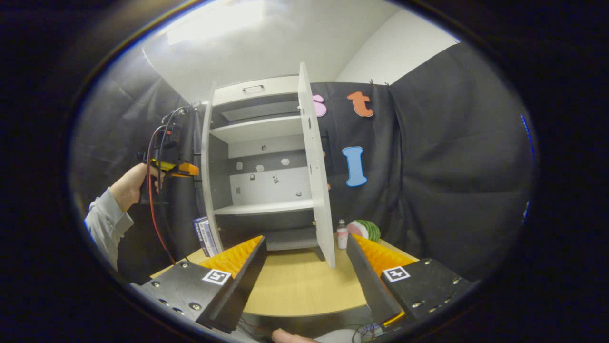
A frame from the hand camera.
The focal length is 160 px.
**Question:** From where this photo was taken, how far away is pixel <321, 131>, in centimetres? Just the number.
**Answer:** 103.9

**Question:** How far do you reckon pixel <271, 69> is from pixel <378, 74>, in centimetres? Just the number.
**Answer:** 162.2

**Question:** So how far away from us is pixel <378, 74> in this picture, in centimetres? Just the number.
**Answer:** 115.3

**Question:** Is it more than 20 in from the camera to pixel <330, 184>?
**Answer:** Yes

